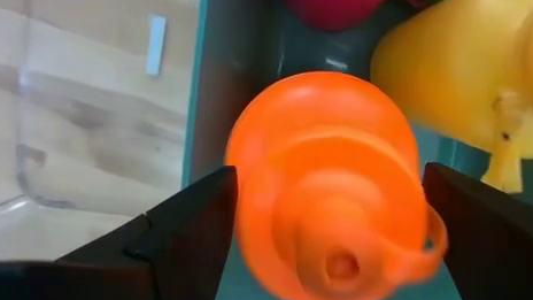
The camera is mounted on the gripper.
(1) Turn the image upside down: which of the orange bottle @ x=322, y=176 or the yellow bottle @ x=512, y=44 would now appear lower?
Solution: the yellow bottle
(2) In the camera view, does sliding the orange bottle @ x=322, y=176 away from the yellow bottle @ x=512, y=44 mean moving it right or left?
Solution: left
(3) Starting at the yellow bottle @ x=512, y=44 and applying the offset to the orange bottle @ x=322, y=176 twice, on which side of the orange bottle @ x=322, y=176 do you land, right or left?
Solution: left
